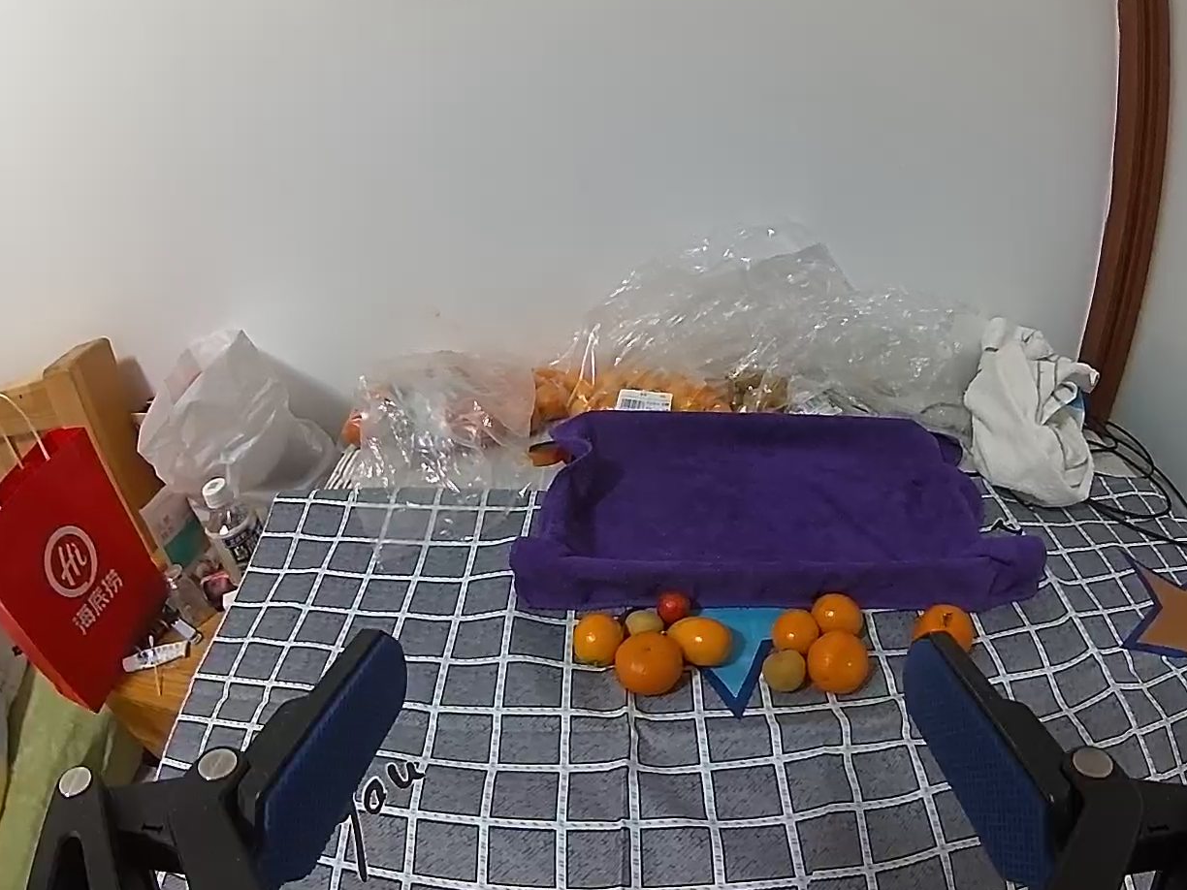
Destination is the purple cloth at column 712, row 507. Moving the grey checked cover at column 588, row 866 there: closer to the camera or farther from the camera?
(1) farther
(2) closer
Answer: 1
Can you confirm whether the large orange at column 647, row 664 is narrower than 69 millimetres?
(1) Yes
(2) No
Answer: 1
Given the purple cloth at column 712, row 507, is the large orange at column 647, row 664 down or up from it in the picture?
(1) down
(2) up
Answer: 1
